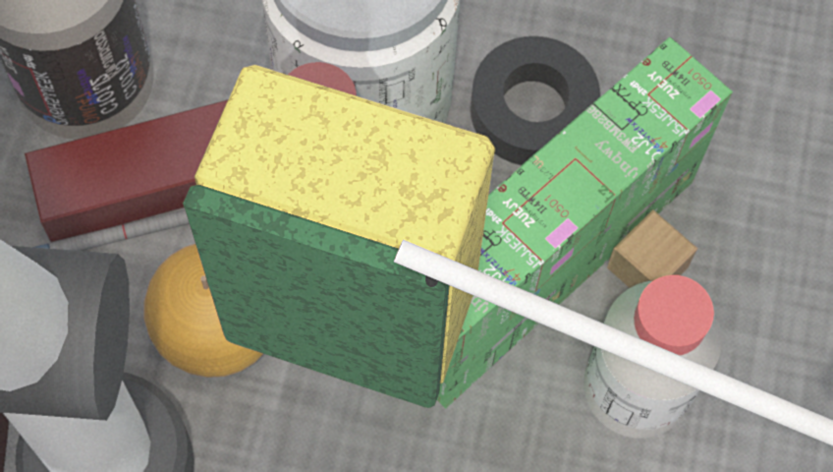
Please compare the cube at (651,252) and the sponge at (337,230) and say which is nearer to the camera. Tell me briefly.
Looks like the sponge.

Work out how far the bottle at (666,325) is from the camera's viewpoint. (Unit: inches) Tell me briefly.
Approximately 24.3 inches.

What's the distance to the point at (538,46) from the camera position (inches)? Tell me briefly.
Maybe 29.9 inches.

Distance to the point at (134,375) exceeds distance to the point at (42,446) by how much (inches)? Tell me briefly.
3.9 inches more distance.

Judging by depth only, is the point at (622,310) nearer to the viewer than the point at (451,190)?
No.

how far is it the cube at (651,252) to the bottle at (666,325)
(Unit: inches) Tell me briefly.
It's about 3.8 inches.

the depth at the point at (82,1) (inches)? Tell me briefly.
Roughly 26.0 inches.

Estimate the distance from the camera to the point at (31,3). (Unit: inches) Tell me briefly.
25.8 inches.

